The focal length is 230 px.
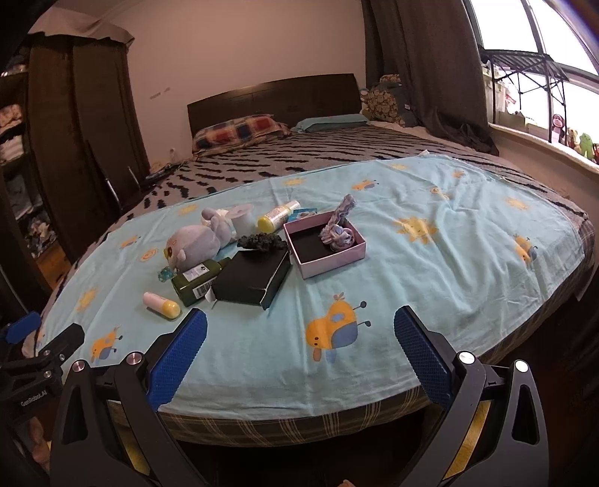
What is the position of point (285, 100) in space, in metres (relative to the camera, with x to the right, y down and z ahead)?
(-0.108, -1.207, 1.639)

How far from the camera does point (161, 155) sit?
1.747 meters

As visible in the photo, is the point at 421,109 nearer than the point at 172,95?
Yes

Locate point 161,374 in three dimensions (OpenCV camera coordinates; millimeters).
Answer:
(-48, 45, 62)

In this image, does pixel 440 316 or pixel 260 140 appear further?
pixel 260 140

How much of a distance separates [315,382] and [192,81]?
221.5 centimetres

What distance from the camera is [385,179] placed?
47.3 centimetres

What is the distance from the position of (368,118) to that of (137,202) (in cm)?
185.9

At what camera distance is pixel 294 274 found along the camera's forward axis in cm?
25.9

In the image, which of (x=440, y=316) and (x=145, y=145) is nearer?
(x=440, y=316)

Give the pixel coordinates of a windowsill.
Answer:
(543, 142)

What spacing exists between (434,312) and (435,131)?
1.266 metres

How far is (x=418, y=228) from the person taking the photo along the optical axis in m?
0.280

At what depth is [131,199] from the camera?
4.276 ft

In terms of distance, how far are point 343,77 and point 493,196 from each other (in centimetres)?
184.7

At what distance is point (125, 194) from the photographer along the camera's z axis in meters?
1.307

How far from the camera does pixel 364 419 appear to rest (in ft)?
0.571

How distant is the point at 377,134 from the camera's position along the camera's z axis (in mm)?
1154
